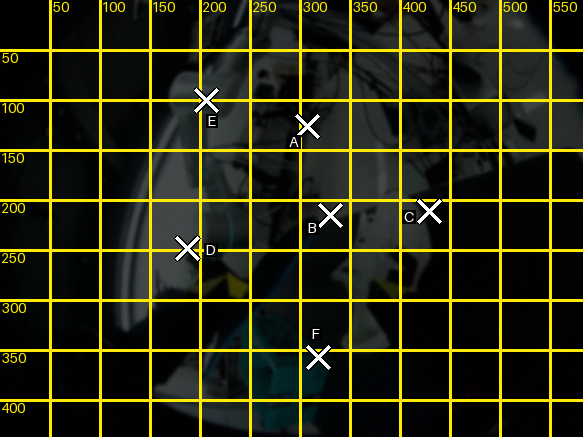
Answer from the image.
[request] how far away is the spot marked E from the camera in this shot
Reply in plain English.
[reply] Somewhere near 0.38 metres.
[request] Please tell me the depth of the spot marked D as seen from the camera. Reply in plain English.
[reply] The spot marked D sits about 2.80 metres away.
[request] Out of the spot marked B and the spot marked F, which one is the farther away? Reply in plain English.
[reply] The spot marked B is further away.
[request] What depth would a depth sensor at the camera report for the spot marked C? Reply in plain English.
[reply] Maybe 0.28 metres.
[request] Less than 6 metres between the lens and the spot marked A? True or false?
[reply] true
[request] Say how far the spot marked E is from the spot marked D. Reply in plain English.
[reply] Best guess: 3.01 metres.
